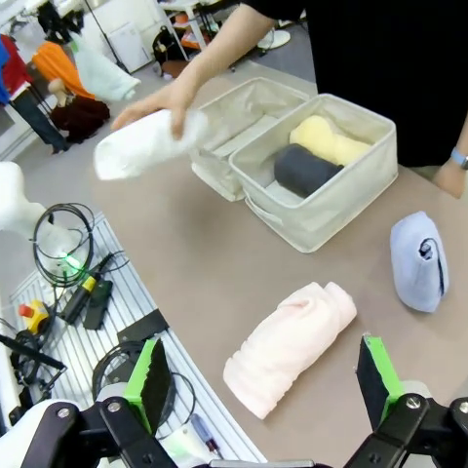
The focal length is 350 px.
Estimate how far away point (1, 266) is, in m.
2.399
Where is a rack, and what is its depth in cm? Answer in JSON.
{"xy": [180, 21], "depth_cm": 299.3}
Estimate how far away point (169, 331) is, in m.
0.821
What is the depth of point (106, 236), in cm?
107.3
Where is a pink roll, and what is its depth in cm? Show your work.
Pixel: (292, 340)
Edges: (238, 398), (338, 285)
Span in pixels = √((338 - 238)² + (398 - 285)²) = 151 px
True span ≈ 23.7 cm
Depth = focal length · true span / span in pixels = 350 · 23.7 / 151 = 54.9 cm
